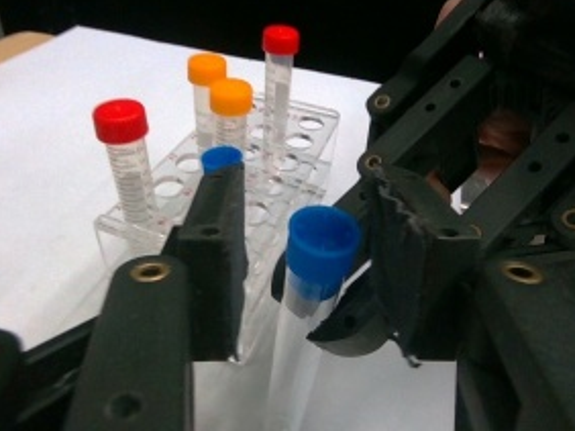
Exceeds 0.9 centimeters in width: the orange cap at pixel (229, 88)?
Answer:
Yes.
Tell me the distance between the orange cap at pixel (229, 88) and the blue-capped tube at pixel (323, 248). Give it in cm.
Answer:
13.2 centimeters.
